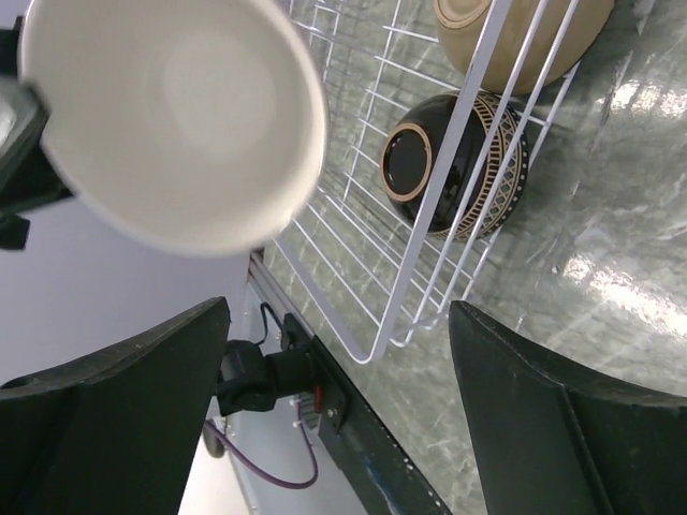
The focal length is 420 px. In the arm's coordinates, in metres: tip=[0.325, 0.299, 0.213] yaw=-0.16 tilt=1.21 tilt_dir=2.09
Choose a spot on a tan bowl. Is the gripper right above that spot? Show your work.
Tan bowl: at (462, 18)
Going straight down, the gripper lands at: (630, 275)
Gap right in the image ≈ -0.053 m
Gap up in the image ≈ 0.149 m
Image right, in the arm's axes = (cos(yaw), sin(yaw)) = (cos(-0.16), sin(-0.16)) = (0.987, -0.159)
Image up, in the arm's axes = (-sin(yaw), cos(yaw)) = (0.159, 0.987)
Move = gap right × image right + gap up × image up = -0.053 × (0.987, -0.159) + 0.149 × (0.159, 0.987) = (-0.029, 0.155) m
Target = tip + move = (0.325, 0.299) + (-0.029, 0.155) = (0.296, 0.454) m
Distance to move = √((-0.029)² + 0.155²) = 0.158 m
Lined up (within 0.02 m)? 0.158 ≥ 0.02, so no
